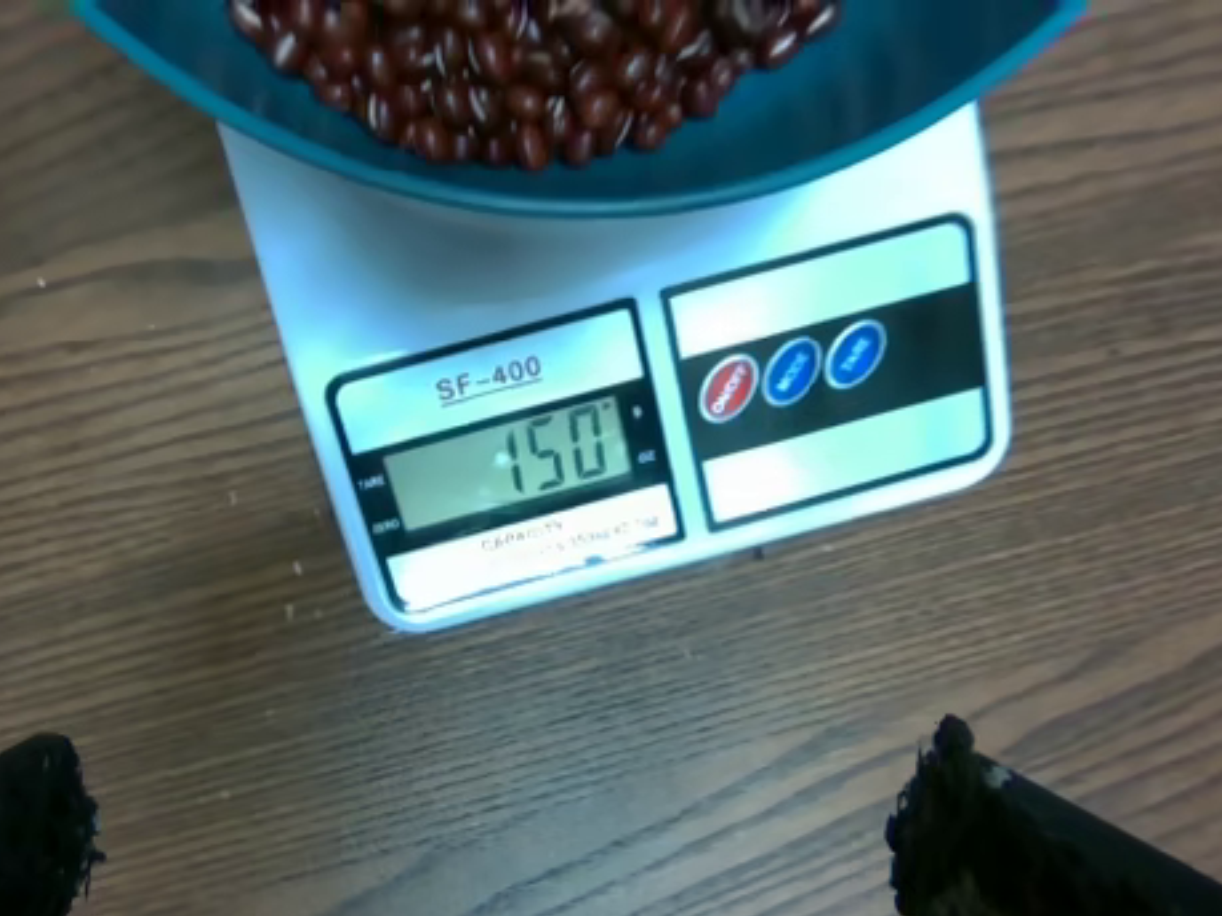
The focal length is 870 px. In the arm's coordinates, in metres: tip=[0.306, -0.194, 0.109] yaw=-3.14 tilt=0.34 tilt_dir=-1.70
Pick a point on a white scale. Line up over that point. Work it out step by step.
White scale: pixel (613, 398)
Where the gripper would land: (489, 574)
Gap right in the picture ≈ 0.026 m
Gap up in the picture ≈ 0.041 m
Picture right, in the arm's axes = (cos(yaw), sin(yaw)) = (cos(-3.14), sin(-3.14)) = (-1.000, -0.002)
Picture up, in the arm's axes = (-sin(yaw), cos(yaw)) = (0.002, -1.000)
Move = gap right * picture right + gap up * picture up = 0.026 * (-1.000, -0.002) + 0.041 * (0.002, -1.000) = (-0.026, -0.041) m
New position = tip + move = (0.306, -0.194) + (-0.026, -0.041) = (0.280, -0.235) m
Distance to move = sqrt((-0.026)^2 + (-0.041)^2) = 0.049 m
Lined up before moving (within 0.02 m)? 0.049 >= 0.02, so no
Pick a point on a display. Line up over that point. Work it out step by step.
Display: pixel (520, 461)
Where the gripper would land: (489, 574)
Gap right in the picture ≈ 0.006 m
Gap up in the picture ≈ 0.026 m
Picture right, in the arm's axes = (cos(yaw), sin(yaw)) = (cos(-3.14), sin(-3.14)) = (-1.000, -0.002)
Picture up, in the arm's axes = (-sin(yaw), cos(yaw)) = (0.002, -1.000)
Move = gap right * picture right + gap up * picture up = 0.006 * (-1.000, -0.002) + 0.026 * (0.002, -1.000) = (-0.006, -0.026) m
New position = tip + move = (0.306, -0.194) + (-0.006, -0.026) = (0.300, -0.220) m
Distance to move = sqrt((-0.006)^2 + (-0.026)^2) = 0.027 m
Lined up before moving (within 0.02 m)? 0.027 >= 0.02, so no
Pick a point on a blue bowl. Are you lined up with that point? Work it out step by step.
Blue bowl: pixel (911, 57)
Where the gripper would land: (489, 574)
Gap right in the picture ≈ 0.055 m
Gap up in the picture ≈ 0.090 m
Picture right, in the arm's axes = (cos(yaw), sin(yaw)) = (cos(-3.14), sin(-3.14)) = (-1.000, -0.002)
Picture up, in the arm's axes = (-sin(yaw), cos(yaw)) = (0.002, -1.000)
Move = gap right * picture right + gap up * picture up = 0.055 * (-1.000, -0.002) + 0.090 * (0.002, -1.000) = (-0.055, -0.090) m
New position = tip + move = (0.306, -0.194) + (-0.055, -0.090) = (0.251, -0.284) m
Distance to move = sqrt((-0.055)^2 + (-0.090)^2) = 0.105 m
Lined up (within 0.02 m)? 0.105 >= 0.02, so no
